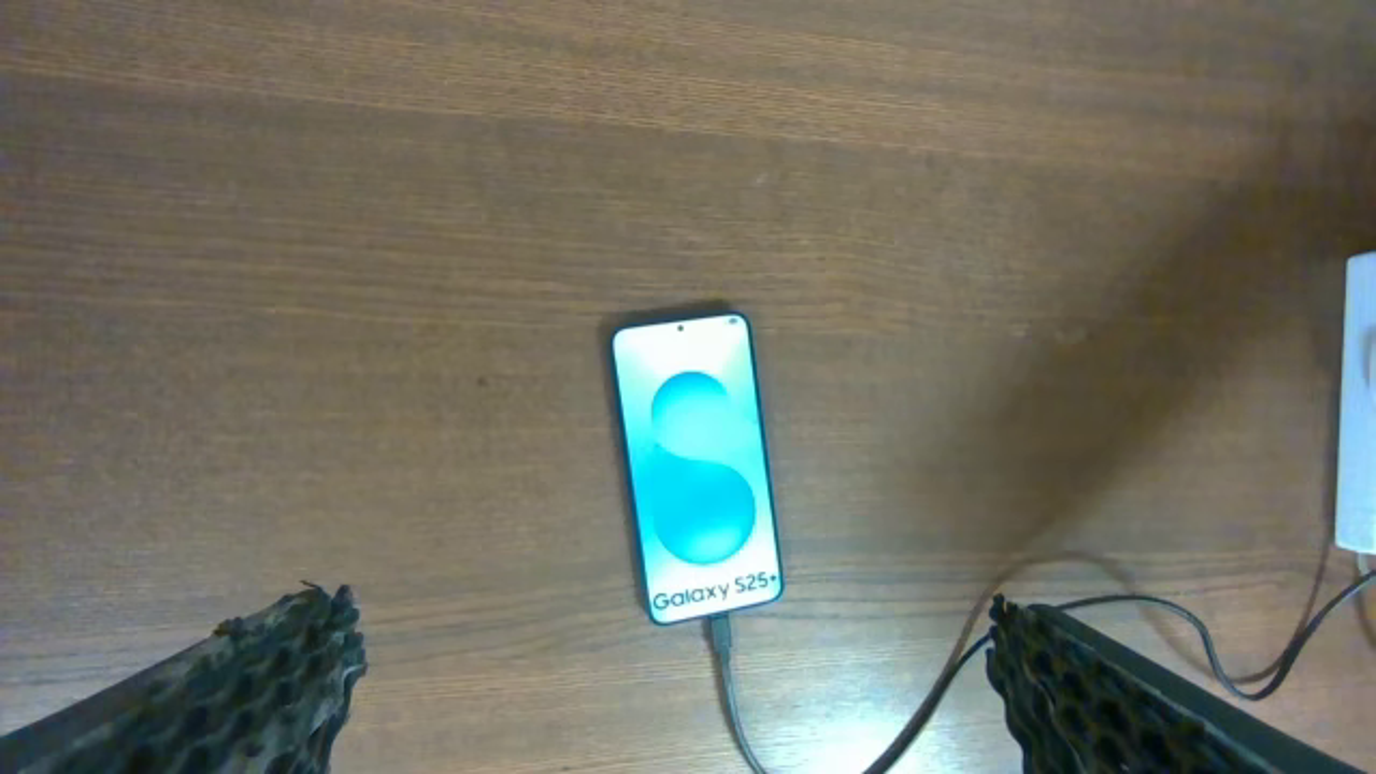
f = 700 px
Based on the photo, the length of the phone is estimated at 0.156 meters.
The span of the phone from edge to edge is 0.074 meters.
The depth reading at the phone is 0.363 meters.
